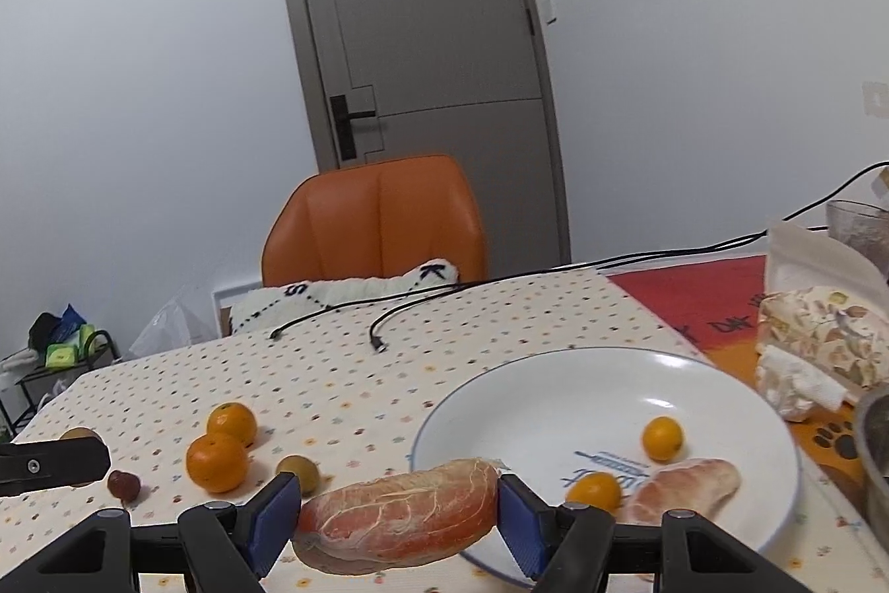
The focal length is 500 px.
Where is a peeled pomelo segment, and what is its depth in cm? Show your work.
Location: (399, 523)
Endpoints: (294, 546), (497, 499)
Span in the image = sqrt((497 - 294)^2 + (546 - 499)^2) = 208 px
Physical span: about 5.5 cm
Distance from the camera = focal length * physical span / span in the image = 500 * 5.5 / 208 = 13.2 cm
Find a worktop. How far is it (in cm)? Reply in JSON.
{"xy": [320, 391], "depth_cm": 43.1}
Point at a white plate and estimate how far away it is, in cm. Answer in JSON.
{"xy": [518, 384], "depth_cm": 31.9}
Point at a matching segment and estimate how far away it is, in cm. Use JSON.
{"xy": [686, 487], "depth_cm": 20.9}
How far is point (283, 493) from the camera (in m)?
0.115
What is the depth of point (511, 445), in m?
0.297
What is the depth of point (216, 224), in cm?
170.4
